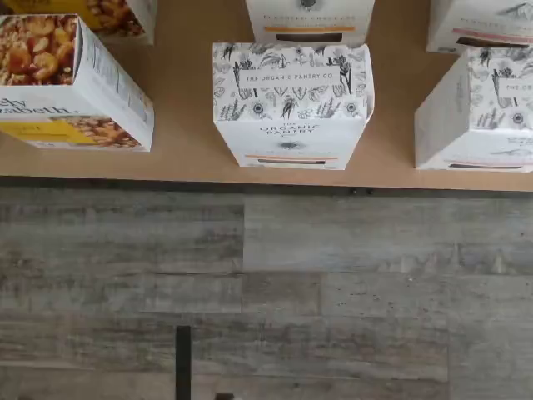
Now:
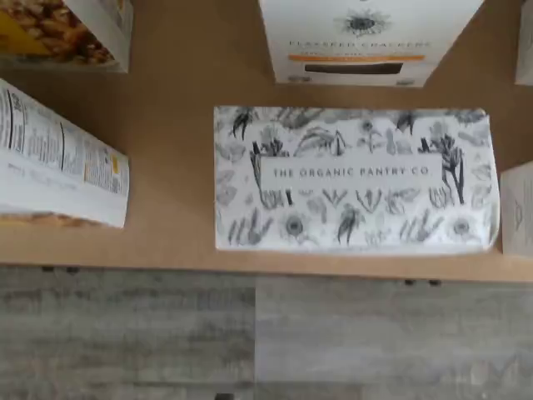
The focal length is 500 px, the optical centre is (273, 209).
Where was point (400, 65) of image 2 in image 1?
[340, 35]
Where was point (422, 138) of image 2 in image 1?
[329, 57]
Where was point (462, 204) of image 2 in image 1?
[351, 94]
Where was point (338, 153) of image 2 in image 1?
[283, 67]
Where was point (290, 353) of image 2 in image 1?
[269, 251]
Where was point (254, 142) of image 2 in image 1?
[235, 62]
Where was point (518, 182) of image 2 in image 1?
[420, 113]
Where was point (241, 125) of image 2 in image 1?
[228, 52]
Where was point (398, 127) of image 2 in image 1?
[316, 52]
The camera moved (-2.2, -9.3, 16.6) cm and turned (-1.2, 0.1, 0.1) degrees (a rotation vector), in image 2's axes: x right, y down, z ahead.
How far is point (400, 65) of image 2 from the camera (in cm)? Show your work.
In image 1: (340, 35)
Lens distortion: small
Corrected for the turn = (340, 35) rotated by (1.2, -0.1, -0.1) degrees = (339, 23)
Disparity in x = 339 - 400 = -61 px
Pixels from centre = 339 - 273 = 66 px
Depth = (focal length * move right - pixels from centre * move ahead) / disparity = (500 * (-2.2) - 66 * 16.6) / (-61) = (-1100 - 1095.6) / (-61) = -2195.6 / (-61) = 36.0 cm
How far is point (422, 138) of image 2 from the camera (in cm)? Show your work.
In image 1: (329, 57)
Lens distortion: small
Corrected for the turn = (329, 57) rotated by (1.2, -0.1, -0.1) degrees = (328, 45)
Disparity in x = 328 - 422 = -94 px
Pixels from centre = 328 - 273 = 55 px
Depth = (focal length * move right - pixels from centre * move ahead) / disparity = (500 * (-2.2) - 55 * 16.6) / (-94) = (-1100 - 913) / (-94) = -2013 / (-94) = 21.4 cm
